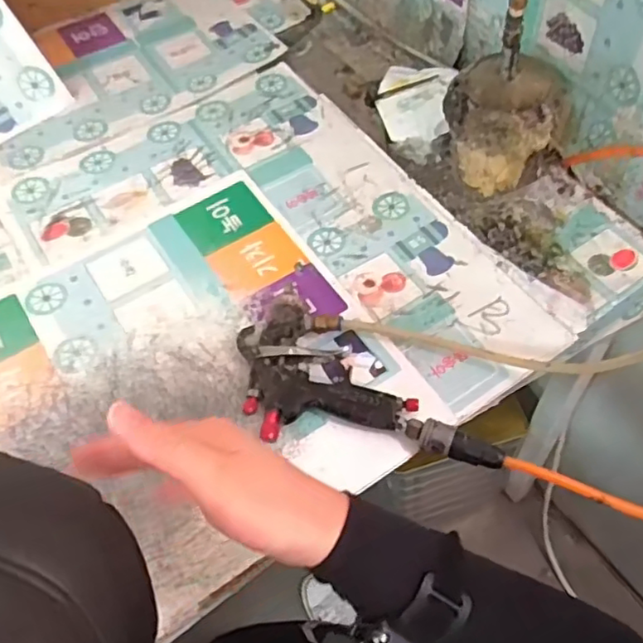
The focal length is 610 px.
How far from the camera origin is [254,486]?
12.20 inches

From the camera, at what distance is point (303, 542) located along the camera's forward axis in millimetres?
312

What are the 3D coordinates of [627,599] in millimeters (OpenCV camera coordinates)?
(603, 548, 1100)

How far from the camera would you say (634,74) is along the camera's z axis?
1.846 ft

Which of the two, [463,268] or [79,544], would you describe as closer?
[79,544]

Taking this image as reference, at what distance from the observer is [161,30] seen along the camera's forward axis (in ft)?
2.965

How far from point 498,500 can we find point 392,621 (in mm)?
954

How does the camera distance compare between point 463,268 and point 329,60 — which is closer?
point 463,268

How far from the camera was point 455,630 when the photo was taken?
32.5 cm

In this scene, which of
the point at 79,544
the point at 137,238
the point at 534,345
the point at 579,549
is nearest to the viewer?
the point at 79,544

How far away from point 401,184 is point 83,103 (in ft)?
1.405

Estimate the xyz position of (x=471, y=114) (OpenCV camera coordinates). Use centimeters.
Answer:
(14.7, -19.7, 58.5)

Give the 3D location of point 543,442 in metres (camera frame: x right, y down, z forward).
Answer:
(0.362, 0.198, 0.941)

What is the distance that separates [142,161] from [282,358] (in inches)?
13.33

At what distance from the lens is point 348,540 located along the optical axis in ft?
1.145

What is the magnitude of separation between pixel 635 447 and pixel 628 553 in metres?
0.333

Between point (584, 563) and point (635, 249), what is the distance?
0.790m

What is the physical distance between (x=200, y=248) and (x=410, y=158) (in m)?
0.259

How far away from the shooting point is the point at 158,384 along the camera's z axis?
57.8 centimetres

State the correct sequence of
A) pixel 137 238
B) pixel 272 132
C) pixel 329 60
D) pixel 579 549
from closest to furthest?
pixel 137 238
pixel 272 132
pixel 329 60
pixel 579 549

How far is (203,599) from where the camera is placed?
46.5 centimetres

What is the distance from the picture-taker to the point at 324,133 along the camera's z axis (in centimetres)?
74.4

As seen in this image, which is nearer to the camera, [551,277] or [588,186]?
[551,277]
